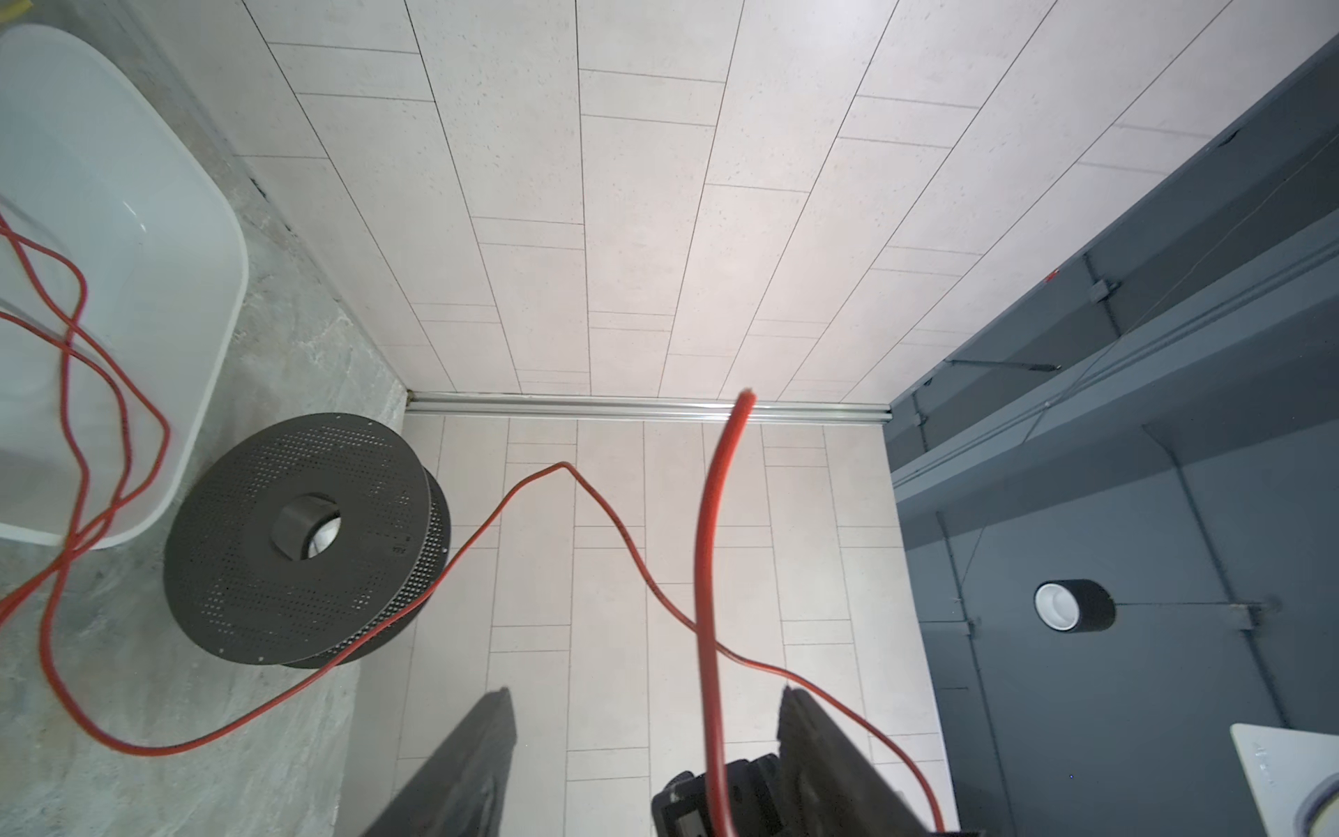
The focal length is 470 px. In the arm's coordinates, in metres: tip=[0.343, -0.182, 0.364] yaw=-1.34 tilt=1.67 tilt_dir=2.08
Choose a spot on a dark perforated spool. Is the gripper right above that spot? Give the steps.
Dark perforated spool: pixel (304, 536)
Where the gripper would land: left of the picture
Error right in the picture ≈ -0.334 m (measured parallel to the ground, though from here the point appears right of the landing spot)
Error up in the picture ≈ 0.078 m
Picture right, in the arm's axes = (cos(yaw), sin(yaw)) = (cos(-1.34), sin(-1.34)) = (0.229, -0.973)
Picture up, in the arm's axes = (-sin(yaw), cos(yaw)) = (0.973, 0.229)
Move = error right × picture right + error up × picture up = -0.334 × (0.229, -0.973) + 0.078 × (0.973, 0.229) = (-0.001, 0.343) m
Goal = tip + move = (0.343, -0.182) + (-0.001, 0.343) = (0.342, 0.161) m
Length of the move = √((-0.001)² + 0.343²) = 0.343 m
Lined up (within 0.02 m)? 0.343 ≥ 0.02, so no
